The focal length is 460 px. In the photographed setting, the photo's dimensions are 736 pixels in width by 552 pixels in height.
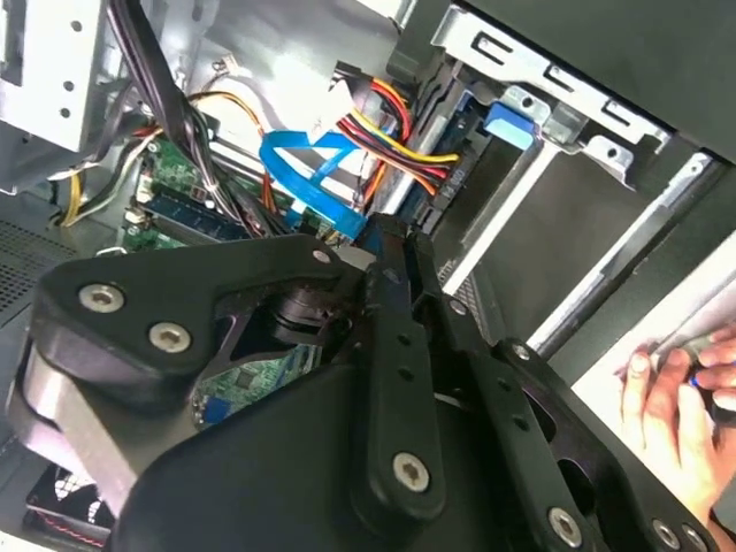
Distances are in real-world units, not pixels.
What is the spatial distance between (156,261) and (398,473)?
5.5cm

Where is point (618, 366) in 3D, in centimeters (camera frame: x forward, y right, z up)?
(40.9, 22.8, -8.3)

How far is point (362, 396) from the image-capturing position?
0.249 feet

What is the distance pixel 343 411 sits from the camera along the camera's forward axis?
76mm

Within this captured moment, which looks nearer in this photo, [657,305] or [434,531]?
[434,531]

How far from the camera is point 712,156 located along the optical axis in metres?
0.146

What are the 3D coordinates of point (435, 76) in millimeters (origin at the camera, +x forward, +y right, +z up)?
(238, 36, 103)

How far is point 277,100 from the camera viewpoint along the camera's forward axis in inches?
12.12

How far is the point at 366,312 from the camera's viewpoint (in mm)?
99

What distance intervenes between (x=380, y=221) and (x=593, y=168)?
0.145 metres

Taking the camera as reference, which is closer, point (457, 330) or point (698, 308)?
point (457, 330)

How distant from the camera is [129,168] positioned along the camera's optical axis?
32.0cm

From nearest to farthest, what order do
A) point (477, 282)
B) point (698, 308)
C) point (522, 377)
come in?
1. point (522, 377)
2. point (477, 282)
3. point (698, 308)

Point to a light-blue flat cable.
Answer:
(305, 173)

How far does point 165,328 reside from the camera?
0.070 m

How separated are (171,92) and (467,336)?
162mm

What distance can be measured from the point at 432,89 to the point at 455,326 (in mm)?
150

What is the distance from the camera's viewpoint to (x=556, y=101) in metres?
0.152
